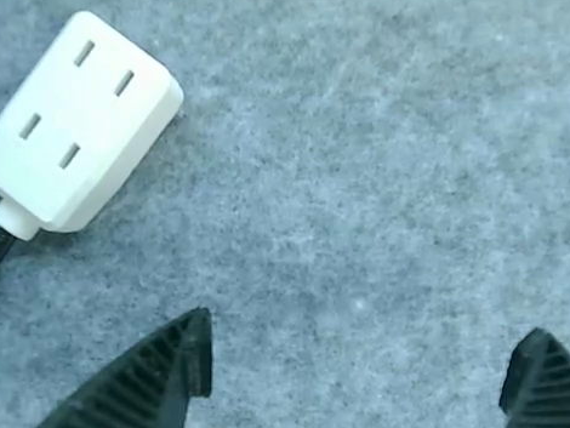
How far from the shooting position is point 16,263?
0.472 feet

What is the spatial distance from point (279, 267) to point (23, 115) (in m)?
0.073

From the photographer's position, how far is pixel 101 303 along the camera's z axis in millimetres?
144

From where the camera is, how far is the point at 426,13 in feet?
0.496

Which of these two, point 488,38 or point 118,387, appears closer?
point 118,387

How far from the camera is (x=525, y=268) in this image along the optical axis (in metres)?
0.144

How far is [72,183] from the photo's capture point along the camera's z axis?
129 mm

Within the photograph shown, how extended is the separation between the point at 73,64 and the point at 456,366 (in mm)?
122

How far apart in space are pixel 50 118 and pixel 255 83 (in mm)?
54

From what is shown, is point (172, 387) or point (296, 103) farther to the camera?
point (296, 103)

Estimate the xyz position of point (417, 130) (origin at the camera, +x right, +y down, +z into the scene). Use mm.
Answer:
(35, -22, 148)

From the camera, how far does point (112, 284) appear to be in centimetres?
14.4

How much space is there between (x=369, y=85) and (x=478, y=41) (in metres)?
0.031

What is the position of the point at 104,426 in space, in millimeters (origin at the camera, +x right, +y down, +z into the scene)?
(-29, 35, 88)

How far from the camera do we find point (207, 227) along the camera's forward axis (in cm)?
14.6

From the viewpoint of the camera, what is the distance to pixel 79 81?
13.0 centimetres

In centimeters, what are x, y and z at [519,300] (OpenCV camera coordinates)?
(6.0, 2.2, 14.4)

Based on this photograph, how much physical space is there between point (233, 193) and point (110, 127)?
0.036 meters

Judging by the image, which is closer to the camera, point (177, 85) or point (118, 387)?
point (118, 387)

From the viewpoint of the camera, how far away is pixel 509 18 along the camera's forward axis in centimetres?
15.1

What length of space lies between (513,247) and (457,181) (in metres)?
0.022
